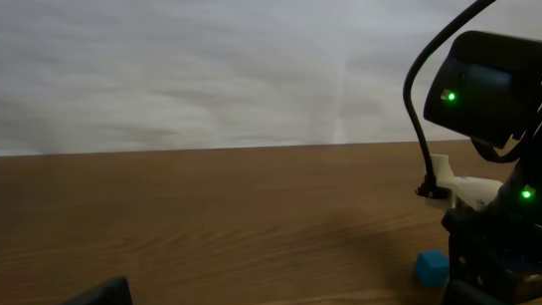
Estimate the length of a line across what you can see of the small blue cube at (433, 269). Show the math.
True size ≈ 3.8 cm
Opposite edges: (433, 250), (433, 286)
Size in the image = 286 - 250 = 36 px
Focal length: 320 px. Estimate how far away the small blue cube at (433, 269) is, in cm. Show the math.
Depth = focal length × true size / size in the image = 320 × 3.8 / 36 = 33.8 cm
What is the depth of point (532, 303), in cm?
32.8
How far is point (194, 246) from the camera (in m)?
0.385
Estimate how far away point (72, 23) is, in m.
0.491
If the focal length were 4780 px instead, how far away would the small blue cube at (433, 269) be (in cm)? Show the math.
Depth = focal length × true size / size in the image = 4780 × 3.8 / 36 = 504.6 cm
